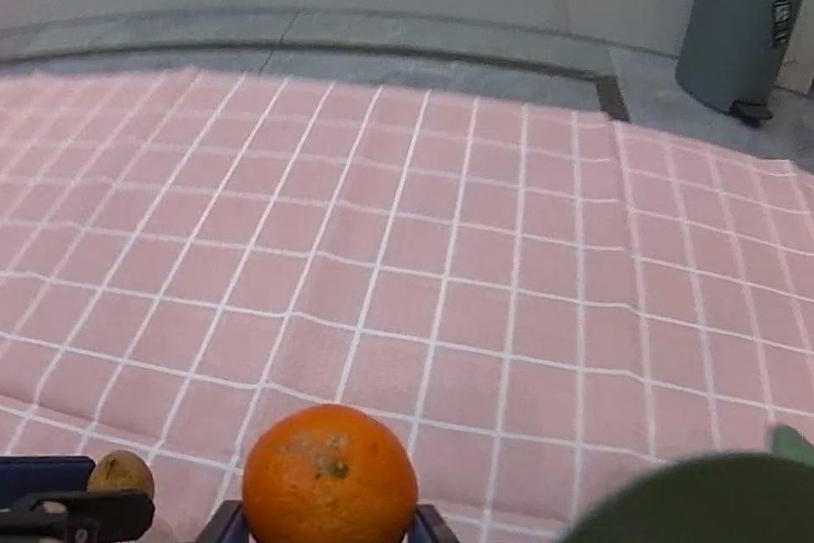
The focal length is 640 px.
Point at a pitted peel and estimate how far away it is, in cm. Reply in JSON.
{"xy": [329, 490], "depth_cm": 12.7}
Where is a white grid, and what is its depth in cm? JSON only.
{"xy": [424, 272], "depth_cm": 35.4}
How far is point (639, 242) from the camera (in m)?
0.364
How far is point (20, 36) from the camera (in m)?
1.629
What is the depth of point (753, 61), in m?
1.076
